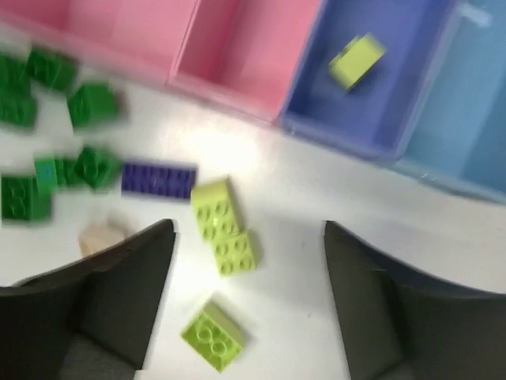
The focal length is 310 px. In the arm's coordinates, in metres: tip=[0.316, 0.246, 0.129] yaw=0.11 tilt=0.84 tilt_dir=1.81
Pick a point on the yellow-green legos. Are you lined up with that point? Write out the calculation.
Yellow-green legos: pixel (223, 226)
Spot straight below the gripper: (273, 204)
Offset right in the image ≈ -0.039 m
Offset up in the image ≈ -0.016 m
Image right, in the arm's axes = (cos(yaw), sin(yaw)) = (cos(0.11), sin(0.11)) = (0.994, 0.110)
Image up, in the arm's axes = (-sin(yaw), cos(yaw)) = (-0.110, 0.994)
Move = offset right * image right + offset up * image up = -0.039 * (0.994, 0.110) + (-0.016) * (-0.110, 0.994) = (-0.037, -0.020) m
New position = tip + move = (0.316, 0.246) + (-0.037, -0.020) = (0.279, 0.226) m
Length of the move = sqrt((-0.037)^2 + (-0.020)^2) = 0.042 m
Lined up (within 0.02 m)? 0.042 >= 0.02, so no
